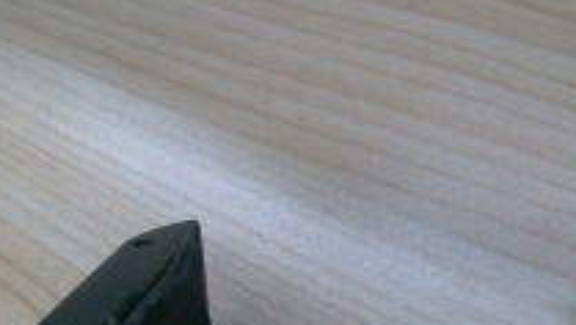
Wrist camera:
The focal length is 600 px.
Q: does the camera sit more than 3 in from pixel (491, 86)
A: yes
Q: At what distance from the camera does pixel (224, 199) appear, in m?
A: 0.120 m.
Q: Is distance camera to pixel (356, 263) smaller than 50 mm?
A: no
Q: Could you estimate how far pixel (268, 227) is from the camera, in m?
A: 0.115 m or so.
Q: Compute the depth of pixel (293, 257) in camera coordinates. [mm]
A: Roughly 111 mm from the viewpoint.
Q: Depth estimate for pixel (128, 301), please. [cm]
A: The depth is 6.8 cm.
